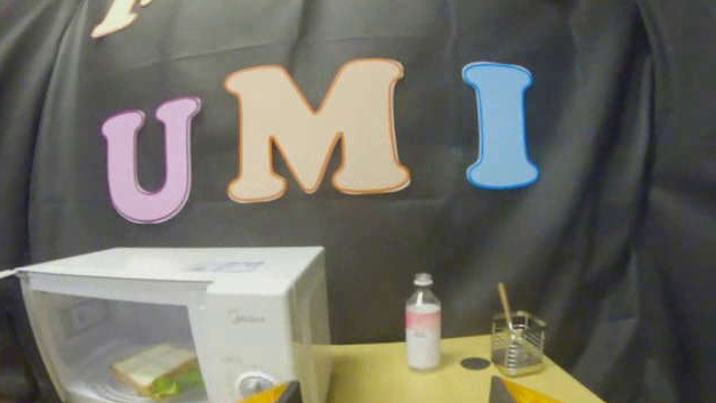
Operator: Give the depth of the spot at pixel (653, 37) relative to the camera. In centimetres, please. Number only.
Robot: 60.8
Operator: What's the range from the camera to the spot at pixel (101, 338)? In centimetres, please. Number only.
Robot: 47.1
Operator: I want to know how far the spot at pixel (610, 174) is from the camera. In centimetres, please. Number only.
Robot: 67.5
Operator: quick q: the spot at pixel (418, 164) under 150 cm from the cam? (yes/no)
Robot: Yes
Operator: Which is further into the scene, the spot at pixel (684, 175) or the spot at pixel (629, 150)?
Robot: spot at pixel (629, 150)
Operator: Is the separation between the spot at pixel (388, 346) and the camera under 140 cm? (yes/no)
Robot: Yes
